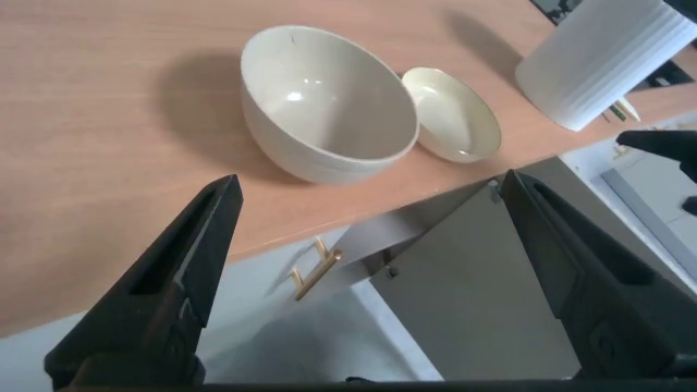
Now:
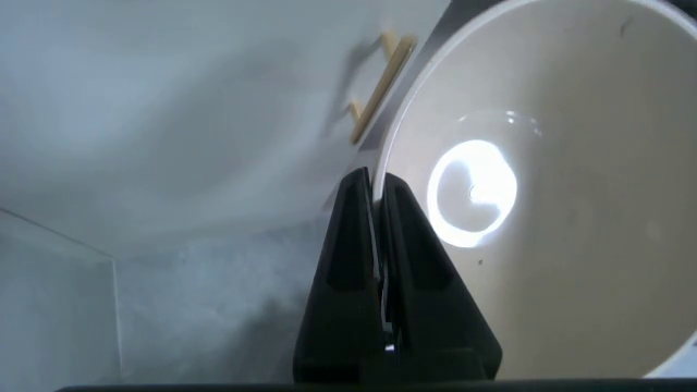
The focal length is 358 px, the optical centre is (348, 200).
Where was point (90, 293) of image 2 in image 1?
out of view
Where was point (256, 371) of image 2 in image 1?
out of view
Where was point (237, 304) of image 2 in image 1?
out of view
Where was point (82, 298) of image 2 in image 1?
out of view
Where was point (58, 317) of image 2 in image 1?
out of view
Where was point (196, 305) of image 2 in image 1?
out of view
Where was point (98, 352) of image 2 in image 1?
out of view
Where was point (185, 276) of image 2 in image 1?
out of view
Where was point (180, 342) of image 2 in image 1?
out of view
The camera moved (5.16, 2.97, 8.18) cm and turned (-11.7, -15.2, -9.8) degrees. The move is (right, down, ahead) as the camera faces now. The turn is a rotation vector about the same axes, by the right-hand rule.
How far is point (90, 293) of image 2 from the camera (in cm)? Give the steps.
Match in image 1: out of view, so can't triangulate
Depth ≈ 63.2 cm
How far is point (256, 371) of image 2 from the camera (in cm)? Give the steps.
Match in image 1: out of view, so can't triangulate
Depth ≈ 77.1 cm
